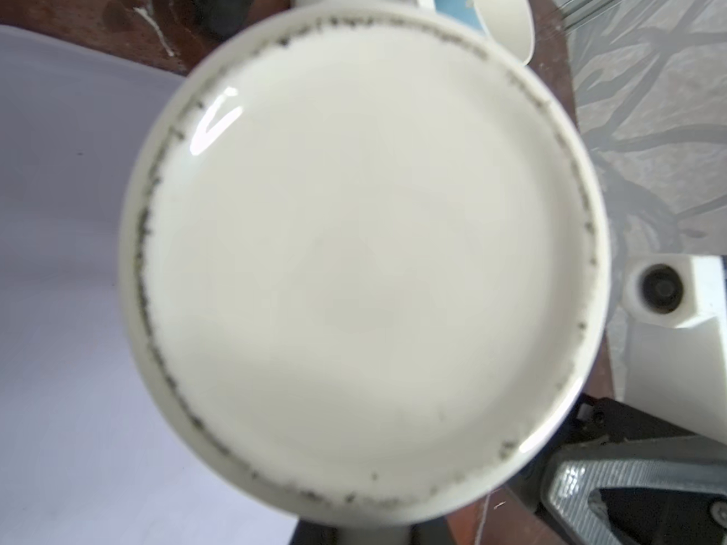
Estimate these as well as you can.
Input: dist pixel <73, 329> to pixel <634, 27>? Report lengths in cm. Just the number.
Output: 82.6
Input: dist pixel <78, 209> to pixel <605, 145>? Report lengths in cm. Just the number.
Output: 73.9
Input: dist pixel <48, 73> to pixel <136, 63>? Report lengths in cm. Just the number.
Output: 4.1
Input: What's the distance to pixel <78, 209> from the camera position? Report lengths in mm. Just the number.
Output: 179
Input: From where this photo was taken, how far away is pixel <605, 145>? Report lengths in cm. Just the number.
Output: 63.1
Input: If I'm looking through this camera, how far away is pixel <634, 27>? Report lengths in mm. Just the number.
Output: 596
